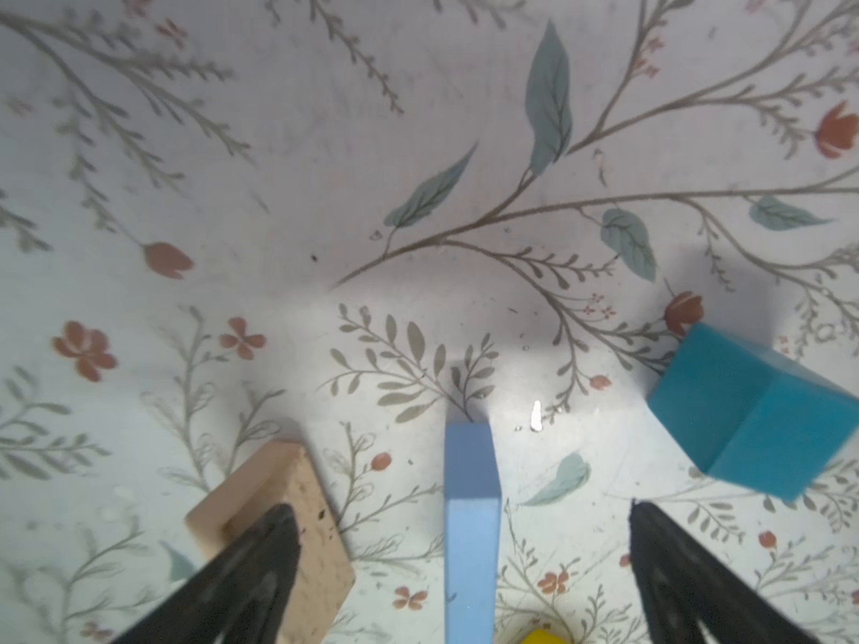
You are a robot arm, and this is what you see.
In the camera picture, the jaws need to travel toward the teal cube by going up.
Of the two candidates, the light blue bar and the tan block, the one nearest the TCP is the light blue bar.
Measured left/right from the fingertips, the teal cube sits 67 millimeters to the right.
